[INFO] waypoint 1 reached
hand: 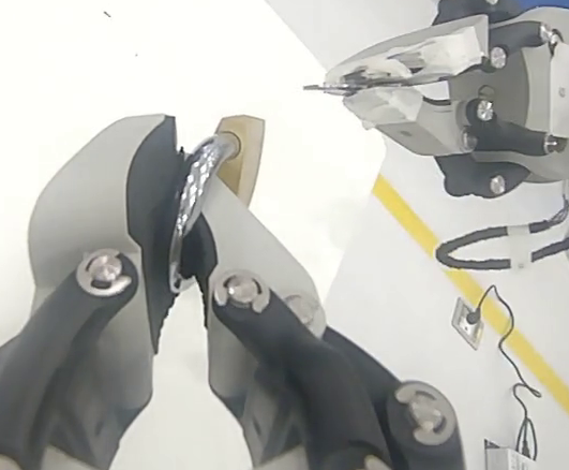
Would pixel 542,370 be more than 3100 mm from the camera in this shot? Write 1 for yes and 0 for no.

0

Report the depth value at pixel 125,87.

413 mm

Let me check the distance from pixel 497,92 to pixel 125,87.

292 mm

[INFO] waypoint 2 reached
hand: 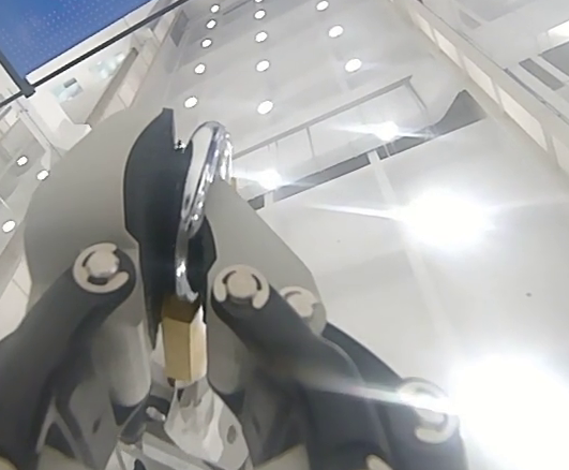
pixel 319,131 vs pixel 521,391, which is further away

pixel 319,131

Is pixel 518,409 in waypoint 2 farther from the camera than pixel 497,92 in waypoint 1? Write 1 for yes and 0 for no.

1

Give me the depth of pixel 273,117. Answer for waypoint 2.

8509 mm

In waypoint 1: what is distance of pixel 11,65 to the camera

344 mm

